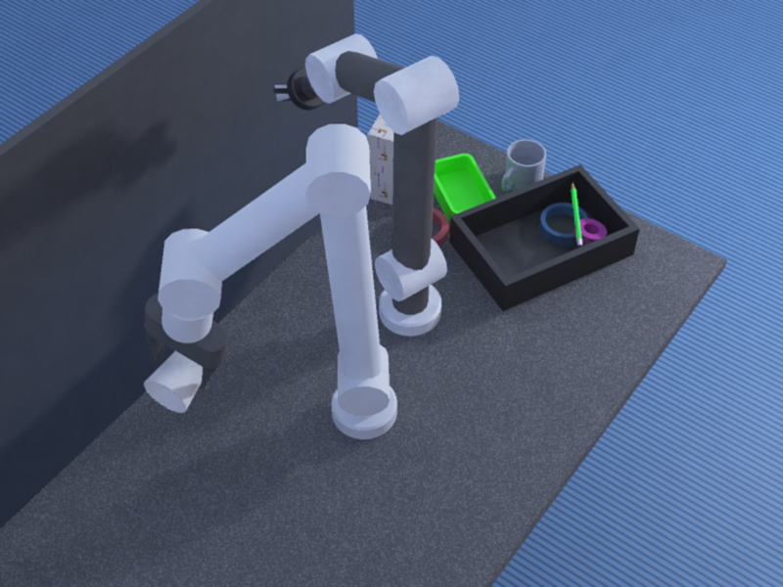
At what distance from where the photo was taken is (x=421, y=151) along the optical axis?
5.922 ft

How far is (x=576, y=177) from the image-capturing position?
2.321 m

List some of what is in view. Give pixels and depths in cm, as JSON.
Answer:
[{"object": "mug", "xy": [524, 164], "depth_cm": 240.8}, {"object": "pen", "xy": [576, 216], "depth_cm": 223.3}]

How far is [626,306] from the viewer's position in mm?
2181

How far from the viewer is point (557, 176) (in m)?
2.297

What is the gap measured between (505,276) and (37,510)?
909 millimetres

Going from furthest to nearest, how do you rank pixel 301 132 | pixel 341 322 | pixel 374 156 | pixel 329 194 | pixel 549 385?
pixel 301 132 > pixel 374 156 > pixel 549 385 > pixel 341 322 > pixel 329 194

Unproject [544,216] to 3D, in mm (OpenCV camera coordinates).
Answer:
(303, -152, 2293)

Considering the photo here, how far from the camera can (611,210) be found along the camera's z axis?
2.251 m

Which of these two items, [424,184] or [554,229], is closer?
[424,184]

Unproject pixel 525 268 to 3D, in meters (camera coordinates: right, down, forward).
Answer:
(0.258, -0.048, 2.238)

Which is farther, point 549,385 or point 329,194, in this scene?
point 549,385

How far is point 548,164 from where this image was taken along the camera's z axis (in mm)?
3495

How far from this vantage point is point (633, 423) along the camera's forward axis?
2.902 m

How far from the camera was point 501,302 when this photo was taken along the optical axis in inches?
85.15

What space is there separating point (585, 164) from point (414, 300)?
1556mm

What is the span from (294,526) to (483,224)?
729mm

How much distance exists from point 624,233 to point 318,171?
2.834 feet
